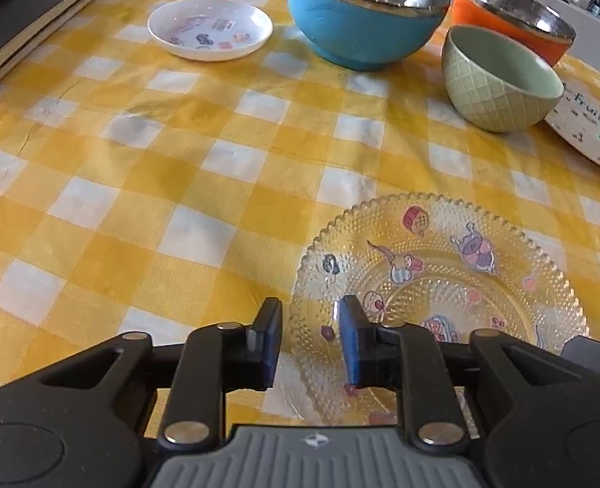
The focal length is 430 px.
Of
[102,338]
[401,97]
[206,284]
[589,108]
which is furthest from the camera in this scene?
[589,108]

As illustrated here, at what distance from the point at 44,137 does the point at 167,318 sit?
0.450 ft

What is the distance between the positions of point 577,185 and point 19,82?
0.415m

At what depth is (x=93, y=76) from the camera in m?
0.254

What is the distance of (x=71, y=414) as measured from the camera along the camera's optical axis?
0.062 m

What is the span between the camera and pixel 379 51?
281 mm

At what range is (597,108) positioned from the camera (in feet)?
1.185

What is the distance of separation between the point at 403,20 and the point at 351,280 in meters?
0.182

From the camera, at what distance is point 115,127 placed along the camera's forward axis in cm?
22.8

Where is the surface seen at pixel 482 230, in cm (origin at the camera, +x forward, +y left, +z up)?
(20.9, -9.3, 0.6)

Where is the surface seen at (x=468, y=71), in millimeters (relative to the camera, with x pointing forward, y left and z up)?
(254, -111, 112)

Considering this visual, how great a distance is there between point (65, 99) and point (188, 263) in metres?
0.150

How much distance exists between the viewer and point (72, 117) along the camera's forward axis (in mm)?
228

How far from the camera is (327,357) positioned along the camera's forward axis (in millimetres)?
157

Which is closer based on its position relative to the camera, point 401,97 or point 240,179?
point 240,179

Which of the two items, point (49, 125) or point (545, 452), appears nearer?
point (545, 452)

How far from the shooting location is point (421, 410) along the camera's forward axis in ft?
0.224

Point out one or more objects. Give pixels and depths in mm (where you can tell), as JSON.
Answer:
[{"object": "blue steel bowl", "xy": [366, 13], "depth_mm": 249}, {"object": "small white dish", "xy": [210, 28], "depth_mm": 311}, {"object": "clear glass plate", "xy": [436, 275]}, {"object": "orange steel bowl", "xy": [517, 16]}, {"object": "green bowl", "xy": [502, 83], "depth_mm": 240}]
